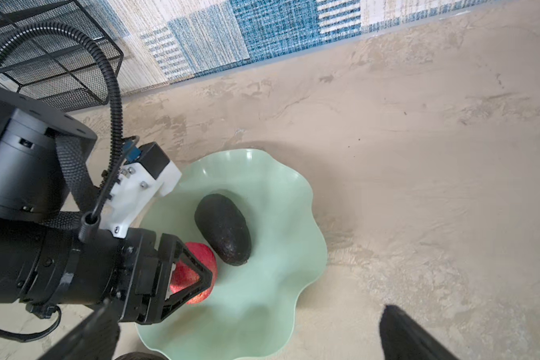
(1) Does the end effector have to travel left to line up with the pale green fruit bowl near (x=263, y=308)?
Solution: no
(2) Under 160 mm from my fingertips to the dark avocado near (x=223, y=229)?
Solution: no
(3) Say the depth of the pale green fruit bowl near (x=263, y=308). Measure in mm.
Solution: 295
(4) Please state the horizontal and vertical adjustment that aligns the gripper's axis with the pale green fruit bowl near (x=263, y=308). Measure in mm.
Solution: right by 20, down by 172
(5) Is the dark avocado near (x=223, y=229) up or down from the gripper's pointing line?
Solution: down
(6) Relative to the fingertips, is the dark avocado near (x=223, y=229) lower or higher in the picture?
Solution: higher
